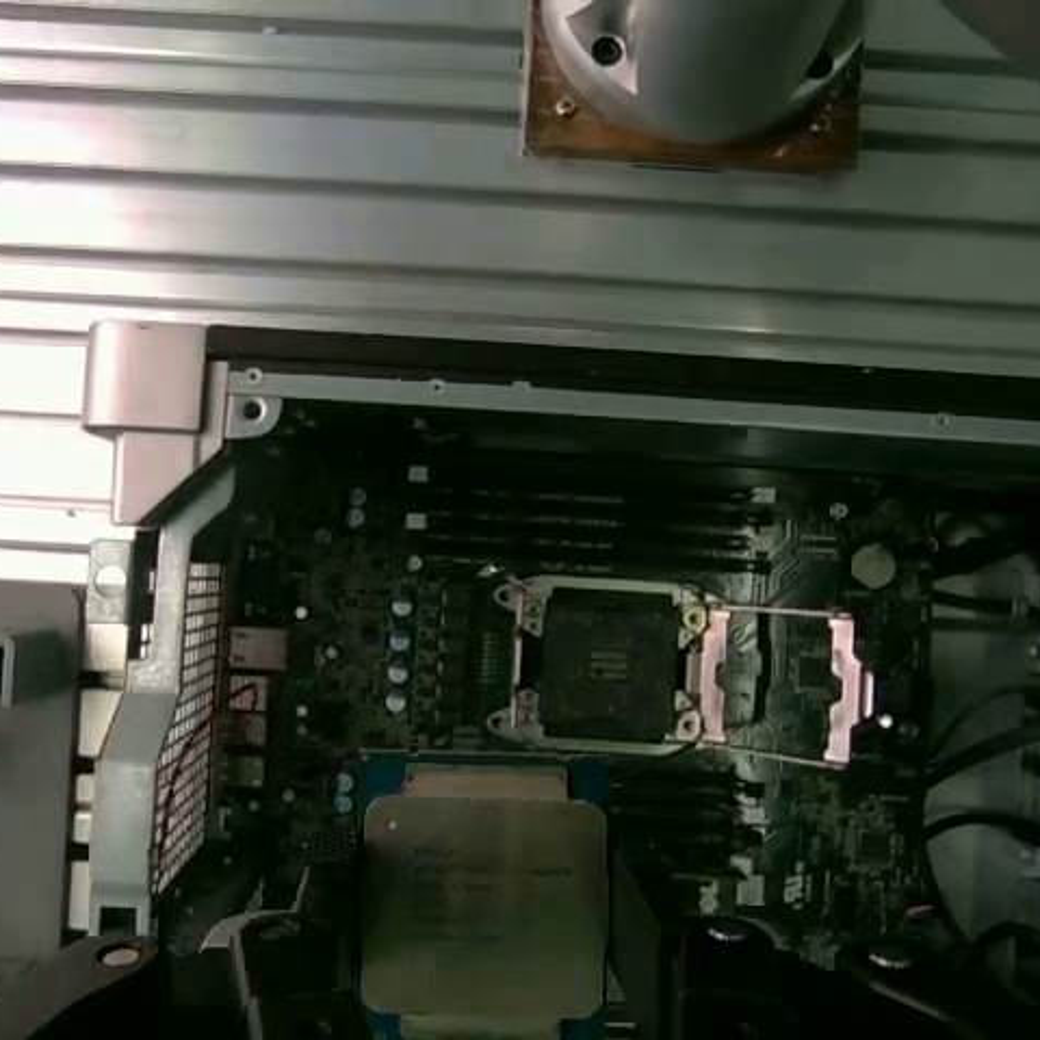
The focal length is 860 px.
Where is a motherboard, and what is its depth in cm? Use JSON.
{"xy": [707, 633], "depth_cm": 37.0}
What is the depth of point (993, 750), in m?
0.33
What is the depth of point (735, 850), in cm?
37.3
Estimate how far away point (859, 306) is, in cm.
40.8
